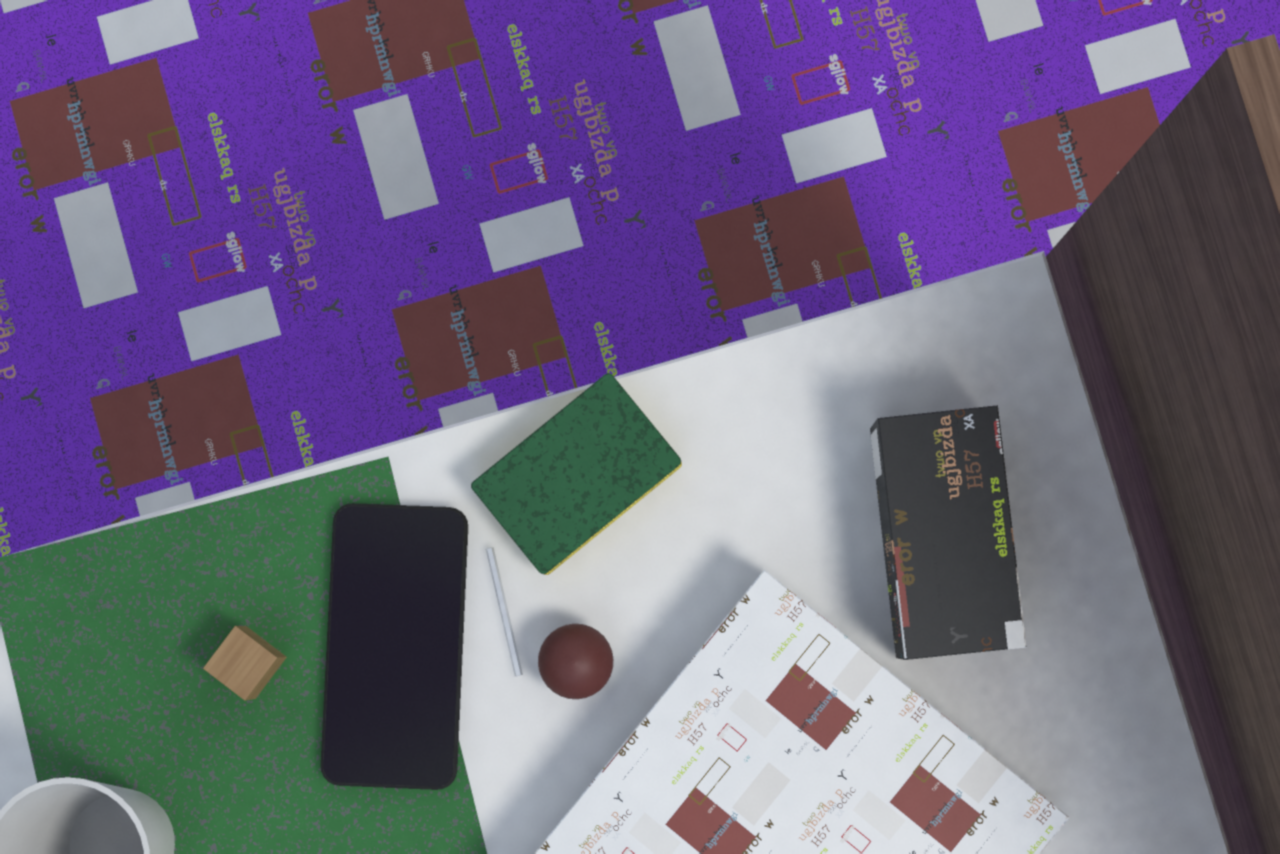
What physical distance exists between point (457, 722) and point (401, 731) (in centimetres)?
3.2

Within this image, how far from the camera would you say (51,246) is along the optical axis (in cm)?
211.9

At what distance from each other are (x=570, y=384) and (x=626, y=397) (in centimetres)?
76.0

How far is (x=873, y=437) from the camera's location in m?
1.333

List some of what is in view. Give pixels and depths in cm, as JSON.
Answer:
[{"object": "cube", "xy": [245, 662], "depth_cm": 132.7}, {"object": "sponge", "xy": [576, 474], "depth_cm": 133.1}]

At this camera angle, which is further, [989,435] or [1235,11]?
[1235,11]

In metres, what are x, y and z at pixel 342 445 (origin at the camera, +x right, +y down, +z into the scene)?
(-0.264, 0.016, 2.094)

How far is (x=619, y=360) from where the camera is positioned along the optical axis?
82.33 inches

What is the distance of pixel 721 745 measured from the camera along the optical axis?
4.242ft

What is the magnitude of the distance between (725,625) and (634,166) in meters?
0.878

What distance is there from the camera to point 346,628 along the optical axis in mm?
1348

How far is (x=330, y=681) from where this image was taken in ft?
4.415

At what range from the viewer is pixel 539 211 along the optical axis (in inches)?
82.88

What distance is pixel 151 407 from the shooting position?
6.900 ft

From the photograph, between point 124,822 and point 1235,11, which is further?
point 1235,11

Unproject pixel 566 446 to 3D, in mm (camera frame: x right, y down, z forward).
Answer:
(-42, 11, 1333)

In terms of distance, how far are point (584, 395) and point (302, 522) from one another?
181mm
